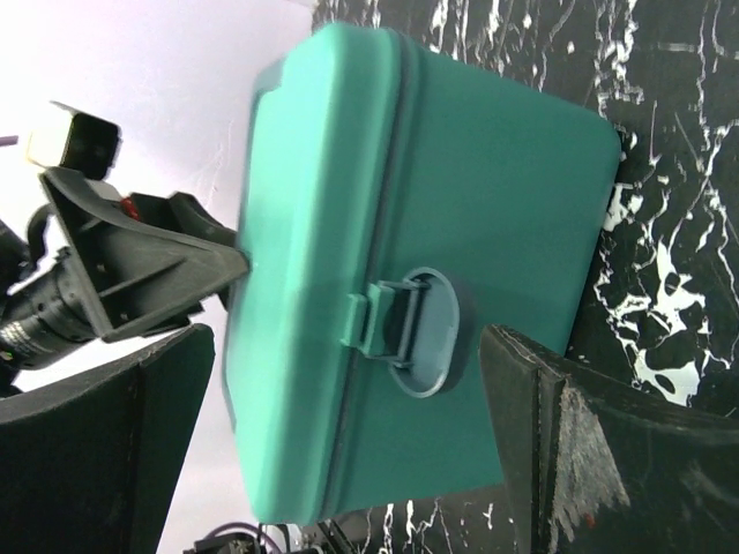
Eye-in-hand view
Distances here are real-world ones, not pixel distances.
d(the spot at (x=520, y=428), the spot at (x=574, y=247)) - 5.2 inches
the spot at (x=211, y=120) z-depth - 28.0 inches
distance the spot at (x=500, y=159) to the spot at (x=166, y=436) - 6.2 inches
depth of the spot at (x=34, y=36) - 24.2 inches
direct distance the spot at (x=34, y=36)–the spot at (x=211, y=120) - 9.7 inches
